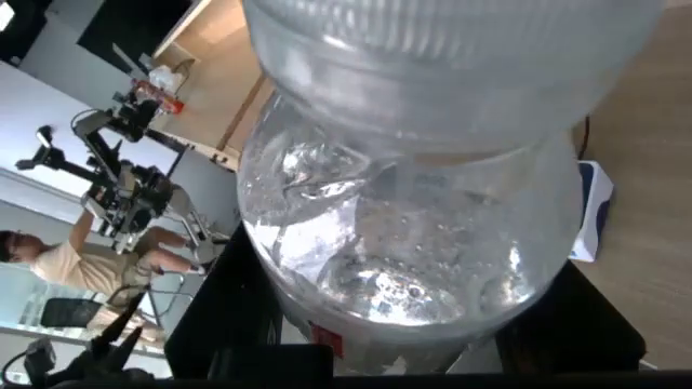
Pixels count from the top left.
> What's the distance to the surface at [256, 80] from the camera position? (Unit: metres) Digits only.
0.81
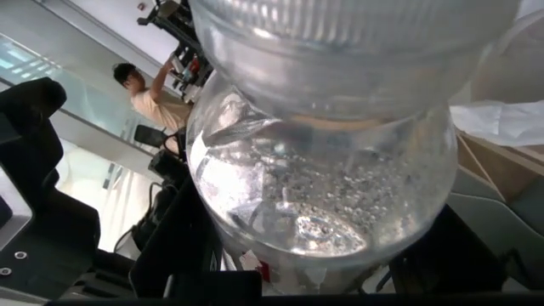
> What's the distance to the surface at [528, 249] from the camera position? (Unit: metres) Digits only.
0.79
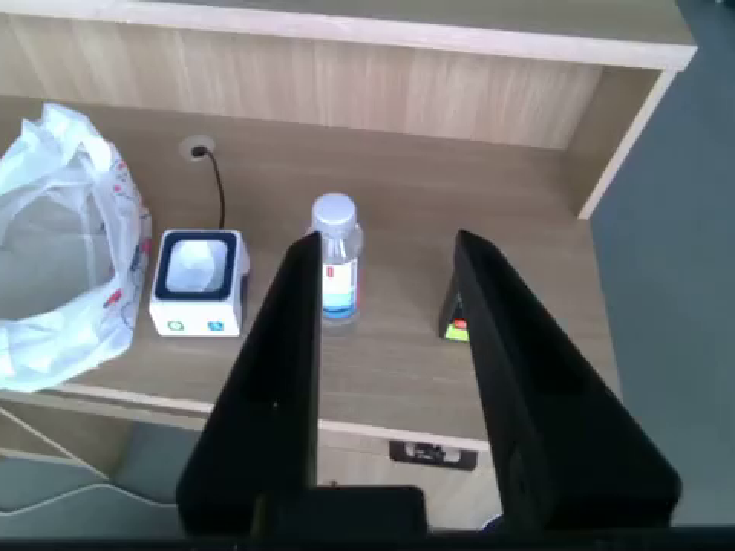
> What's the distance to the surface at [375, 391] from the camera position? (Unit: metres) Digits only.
0.49
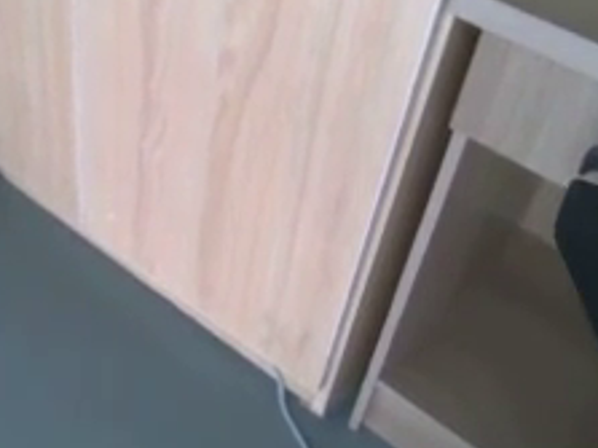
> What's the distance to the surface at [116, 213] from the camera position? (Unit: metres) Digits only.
1.05
